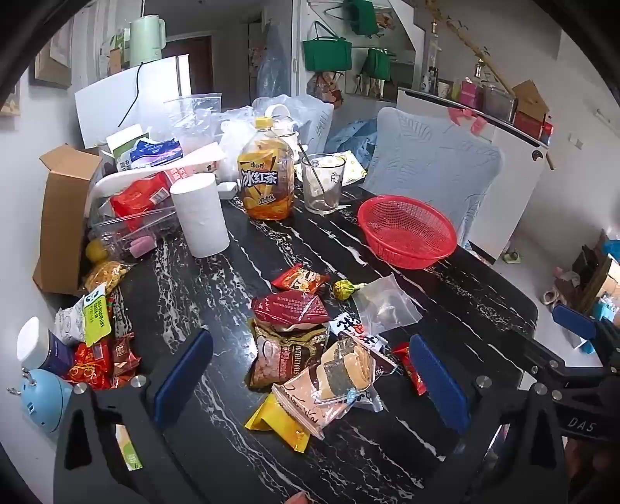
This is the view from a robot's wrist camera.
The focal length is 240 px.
Operator: Would you say point x=224, y=192 or point x=292, y=432 is farther from the camera?
Robot: point x=224, y=192
Operator: Depth of point x=474, y=238 minus depth of point x=345, y=324 in centimeters?
Robot: 121.4 cm
Operator: How far would I have to move to get from point x=388, y=417 to point x=474, y=238 in a straight line in centimeters?
Robot: 176.6 cm
Operator: What is the distance between point x=224, y=192 and point x=292, y=432, measured point to point in centimeters?
Robot: 50.1 cm
Operator: what depth is point x=395, y=330 at
Measure in centimeters.
Robot: 29.4 cm
Operator: Judging by depth only, is point x=244, y=338 nearer to the viewer than point x=388, y=417?
Robot: nope
